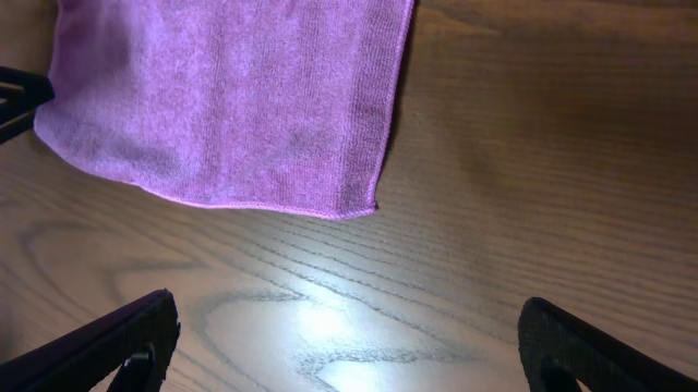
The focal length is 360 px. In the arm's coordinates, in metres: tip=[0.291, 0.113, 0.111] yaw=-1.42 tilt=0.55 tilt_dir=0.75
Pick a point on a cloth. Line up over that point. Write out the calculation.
Cloth: at (228, 98)
Going straight down, the gripper lands at: (412, 256)
Gap right in the picture: about -0.131 m
Gap up in the picture: about 0.105 m
Picture right, in the arm's axes = (cos(yaw), sin(yaw)) = (cos(-1.42), sin(-1.42)) = (0.150, -0.989)
Picture up, in the arm's axes = (-sin(yaw), cos(yaw)) = (0.989, 0.150)
Move = gap right * picture right + gap up * picture up = -0.131 * (0.150, -0.989) + 0.105 * (0.989, 0.150) = (0.084, 0.145) m
Target = tip + move = (0.291, 0.113) + (0.084, 0.145) = (0.375, 0.258) m
Length of the move = sqrt(0.084^2 + 0.145^2) = 0.168 m
Lined up already (within 0.02 m)? 0.168 >= 0.02, so no
